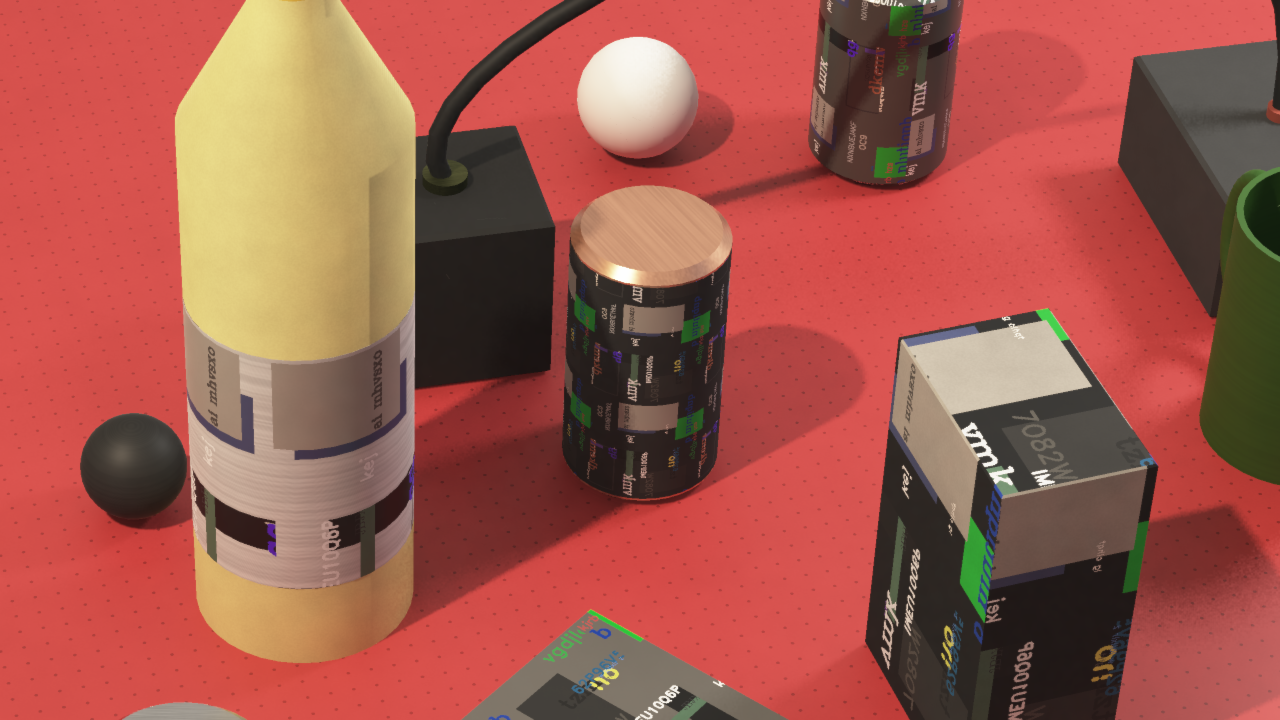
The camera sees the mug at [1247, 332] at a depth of 1.55 m.
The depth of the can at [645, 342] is 1.49 m.
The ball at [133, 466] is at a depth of 1.50 m.
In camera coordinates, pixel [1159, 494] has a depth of 1.57 m.
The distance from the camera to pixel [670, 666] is 1.45 m.
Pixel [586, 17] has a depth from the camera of 1.83 m.
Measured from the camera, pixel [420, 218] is 1.56 m away.
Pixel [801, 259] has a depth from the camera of 1.69 m.
